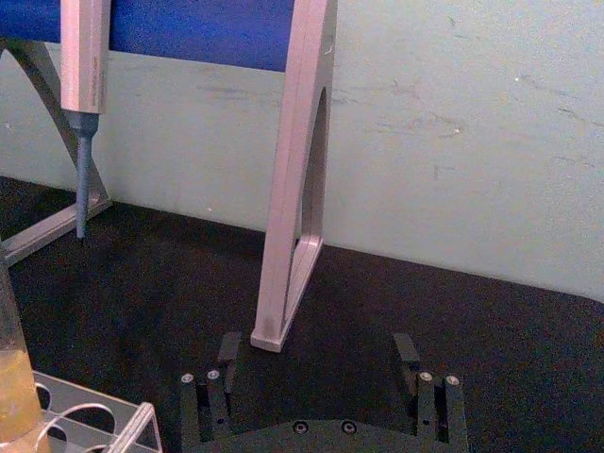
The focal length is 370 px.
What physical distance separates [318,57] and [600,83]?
253 millimetres

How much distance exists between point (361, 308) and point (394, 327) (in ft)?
0.112

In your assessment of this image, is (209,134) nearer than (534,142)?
No

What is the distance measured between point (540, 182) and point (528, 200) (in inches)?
0.79

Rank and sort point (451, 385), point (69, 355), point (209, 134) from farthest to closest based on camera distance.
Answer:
point (209, 134) > point (69, 355) > point (451, 385)

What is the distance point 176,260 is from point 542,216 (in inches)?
14.77

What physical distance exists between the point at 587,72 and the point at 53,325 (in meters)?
0.490

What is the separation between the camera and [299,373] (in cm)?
28.0

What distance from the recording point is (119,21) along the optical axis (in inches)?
10.25

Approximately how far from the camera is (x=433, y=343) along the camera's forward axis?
0.316 meters

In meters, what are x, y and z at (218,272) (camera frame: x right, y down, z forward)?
(-0.083, 0.046, 0.378)

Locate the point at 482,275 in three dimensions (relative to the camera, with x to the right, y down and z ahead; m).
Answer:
(0.204, 0.054, 0.413)

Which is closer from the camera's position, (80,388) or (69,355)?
(80,388)

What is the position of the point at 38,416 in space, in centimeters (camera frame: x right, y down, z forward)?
(-12.4, 9.0, 17.5)

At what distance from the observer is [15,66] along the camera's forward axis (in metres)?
0.444

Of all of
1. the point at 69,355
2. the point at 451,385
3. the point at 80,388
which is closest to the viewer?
the point at 451,385

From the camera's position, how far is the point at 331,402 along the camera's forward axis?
26.2 centimetres

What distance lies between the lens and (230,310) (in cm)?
33.2

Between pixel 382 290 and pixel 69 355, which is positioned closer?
pixel 69 355

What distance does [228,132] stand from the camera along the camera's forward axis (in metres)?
0.412

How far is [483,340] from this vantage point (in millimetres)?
324

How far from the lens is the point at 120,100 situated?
16.78 inches

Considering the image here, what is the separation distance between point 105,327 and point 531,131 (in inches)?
16.21
